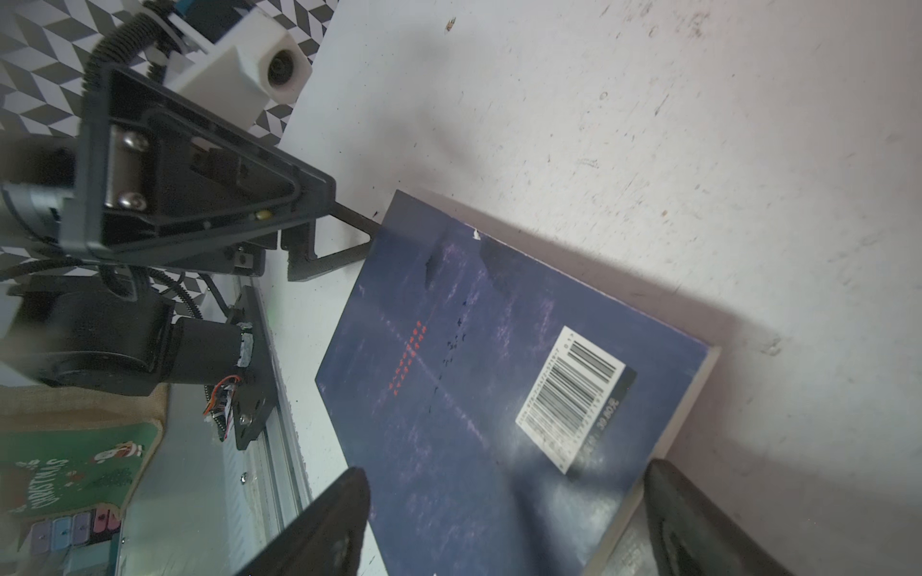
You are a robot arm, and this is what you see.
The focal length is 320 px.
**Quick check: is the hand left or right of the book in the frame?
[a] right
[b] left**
[b] left

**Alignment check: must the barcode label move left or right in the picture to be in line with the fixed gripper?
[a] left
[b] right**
[a] left

